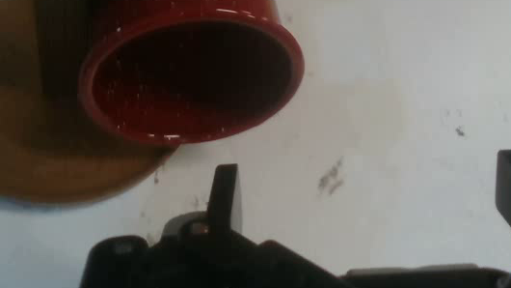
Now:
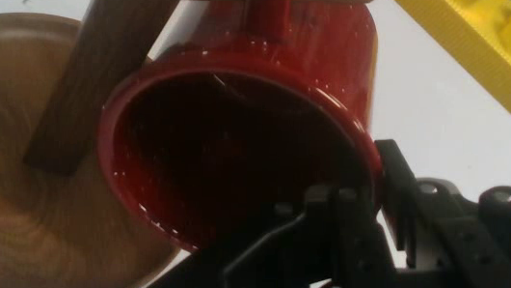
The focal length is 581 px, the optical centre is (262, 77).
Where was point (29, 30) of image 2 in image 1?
out of view
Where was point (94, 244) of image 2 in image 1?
[120, 141]
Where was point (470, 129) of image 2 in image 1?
out of view
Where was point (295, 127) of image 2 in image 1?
hidden
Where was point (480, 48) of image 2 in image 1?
out of view
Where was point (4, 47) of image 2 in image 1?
out of view
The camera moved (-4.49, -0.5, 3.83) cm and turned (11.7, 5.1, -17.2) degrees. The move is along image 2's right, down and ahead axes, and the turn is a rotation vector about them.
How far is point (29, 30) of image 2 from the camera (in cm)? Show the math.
In image 1: out of view, so can't triangulate
Estimated depth ≈ 29.4 cm
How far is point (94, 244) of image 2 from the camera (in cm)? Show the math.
In image 1: (120, 141)
Lens distortion: small
Corrected for the turn = (120, 141) rotated by (-11.7, -5.1, 17.2) degrees = (26, 210)
Disparity in x = 26 - 94 = -68 px
Pixels from centre = 26 - 262 = -236 px
Depth = (focal length × move right - pixels from centre × move ahead) / disparity = (581 × (-4.49) - (-236) × 3.83) / (-68) = (-2608.69 - (-903.88)) / (-68) = -1704.81 / (-68) = 25.1 cm
